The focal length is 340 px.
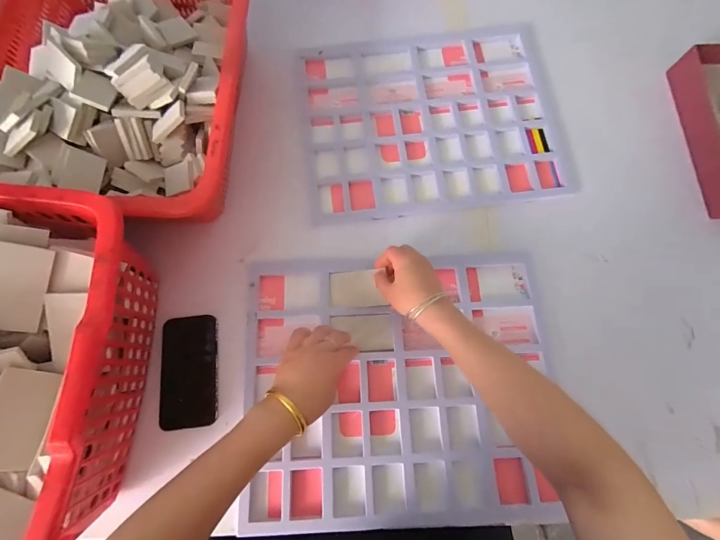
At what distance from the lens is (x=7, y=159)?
411 mm

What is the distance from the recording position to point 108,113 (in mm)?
431

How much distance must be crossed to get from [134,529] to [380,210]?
0.466 metres

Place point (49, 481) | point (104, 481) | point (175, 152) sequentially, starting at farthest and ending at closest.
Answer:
point (175, 152), point (104, 481), point (49, 481)

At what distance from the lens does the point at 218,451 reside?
0.336m

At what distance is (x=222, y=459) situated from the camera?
12.98 inches

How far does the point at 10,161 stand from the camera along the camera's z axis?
412 millimetres

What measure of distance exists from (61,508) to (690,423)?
0.716 m

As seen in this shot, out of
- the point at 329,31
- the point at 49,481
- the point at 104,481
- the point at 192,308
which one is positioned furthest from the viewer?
the point at 329,31

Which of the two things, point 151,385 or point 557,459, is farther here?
point 151,385

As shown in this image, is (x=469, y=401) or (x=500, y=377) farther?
(x=469, y=401)

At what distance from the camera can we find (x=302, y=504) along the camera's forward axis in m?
0.426

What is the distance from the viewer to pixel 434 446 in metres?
0.447

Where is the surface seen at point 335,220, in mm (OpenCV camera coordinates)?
(-40, -79, 544)

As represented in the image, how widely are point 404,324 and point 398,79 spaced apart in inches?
17.28

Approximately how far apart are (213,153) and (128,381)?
0.300 m

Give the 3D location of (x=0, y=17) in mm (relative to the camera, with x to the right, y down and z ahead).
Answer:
(-514, -361, 488)

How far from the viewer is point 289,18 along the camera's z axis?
64.8 cm

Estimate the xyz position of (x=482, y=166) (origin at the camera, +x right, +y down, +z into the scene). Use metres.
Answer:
(0.203, -0.172, 0.564)

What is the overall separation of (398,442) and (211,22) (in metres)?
0.685

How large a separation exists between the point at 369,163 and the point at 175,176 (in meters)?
0.292

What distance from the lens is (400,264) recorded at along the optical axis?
43.6cm
